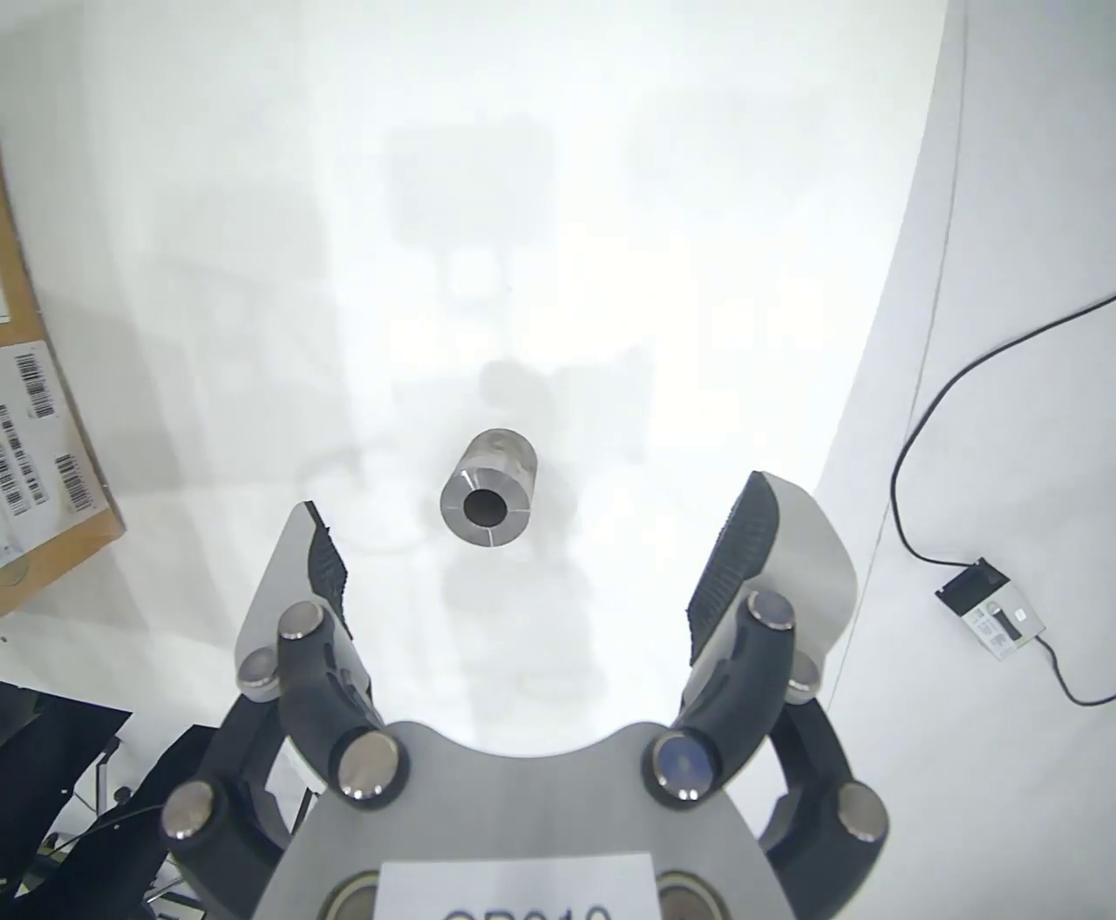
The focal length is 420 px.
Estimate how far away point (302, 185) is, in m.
0.17
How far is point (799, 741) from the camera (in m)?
0.07
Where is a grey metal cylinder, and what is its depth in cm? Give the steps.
Location: (490, 490)
Edges: (448, 480), (532, 493)
Size in pixels = sqrt((532 - 448)**2 + (493 - 480)**2) = 85 px
Actual size ~ 3.4 cm
Depth = focal length * actual size / size in pixels = 420 * 3.4 / 85 = 16.8 cm
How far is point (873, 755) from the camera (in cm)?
110.4
